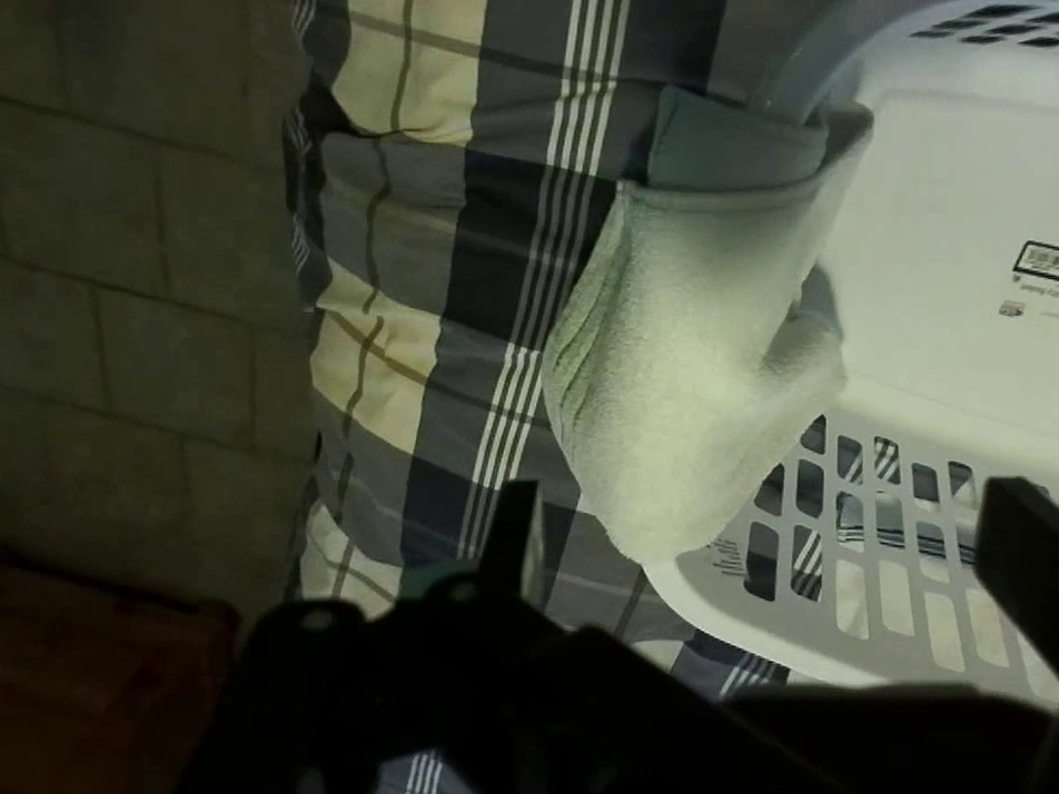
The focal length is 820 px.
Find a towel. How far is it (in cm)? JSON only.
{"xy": [693, 370], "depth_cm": 38.4}
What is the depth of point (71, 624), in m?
2.034
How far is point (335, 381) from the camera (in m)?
0.764
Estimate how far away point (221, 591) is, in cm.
204.7
